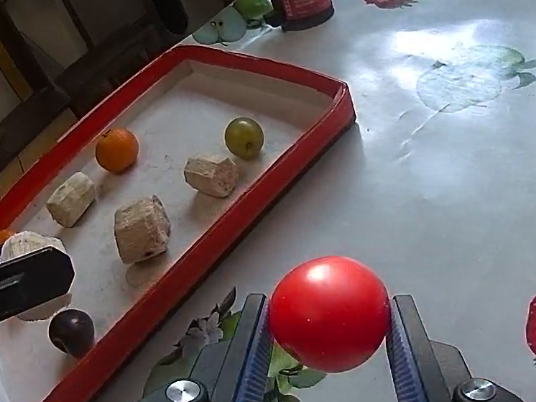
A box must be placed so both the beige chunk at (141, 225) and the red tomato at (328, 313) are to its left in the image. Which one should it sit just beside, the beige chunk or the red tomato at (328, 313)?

the red tomato

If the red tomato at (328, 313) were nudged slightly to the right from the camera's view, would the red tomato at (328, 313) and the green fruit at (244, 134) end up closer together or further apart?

further apart

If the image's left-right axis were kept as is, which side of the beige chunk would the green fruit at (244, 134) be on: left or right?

right

